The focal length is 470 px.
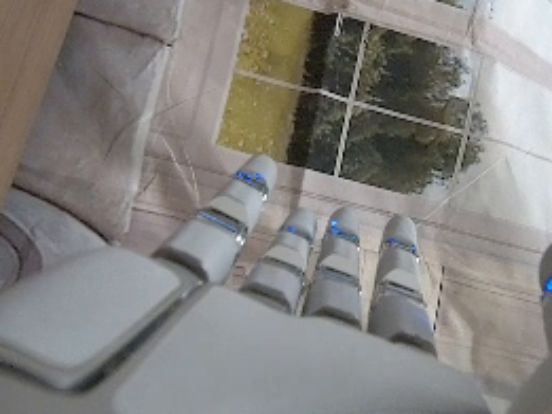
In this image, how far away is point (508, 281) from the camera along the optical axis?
484mm

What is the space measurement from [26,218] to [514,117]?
0.493m

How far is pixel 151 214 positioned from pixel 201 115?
103mm

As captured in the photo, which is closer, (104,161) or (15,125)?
(15,125)

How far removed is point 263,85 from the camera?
49.1 cm

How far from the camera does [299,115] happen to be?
1.599ft

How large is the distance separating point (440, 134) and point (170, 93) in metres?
0.278

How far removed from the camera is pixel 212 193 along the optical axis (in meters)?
0.480

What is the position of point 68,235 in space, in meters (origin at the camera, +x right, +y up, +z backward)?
(-0.184, -0.025, -0.472)

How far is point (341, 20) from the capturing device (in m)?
0.483

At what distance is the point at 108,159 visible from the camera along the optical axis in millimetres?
481

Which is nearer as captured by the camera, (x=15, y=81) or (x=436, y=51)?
(x=15, y=81)

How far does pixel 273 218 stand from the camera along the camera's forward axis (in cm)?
47.9

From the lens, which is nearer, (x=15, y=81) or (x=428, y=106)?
(x=15, y=81)

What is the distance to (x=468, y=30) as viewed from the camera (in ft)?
1.569

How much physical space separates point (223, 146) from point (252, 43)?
104 millimetres

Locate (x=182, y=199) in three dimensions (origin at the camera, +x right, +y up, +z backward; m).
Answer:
(-0.087, 0.006, -0.485)

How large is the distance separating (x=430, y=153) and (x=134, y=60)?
30.8cm

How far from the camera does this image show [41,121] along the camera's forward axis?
476 millimetres

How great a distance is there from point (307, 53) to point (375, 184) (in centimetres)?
14.4

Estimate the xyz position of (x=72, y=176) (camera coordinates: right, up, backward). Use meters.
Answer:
(-0.181, 0.026, -0.475)
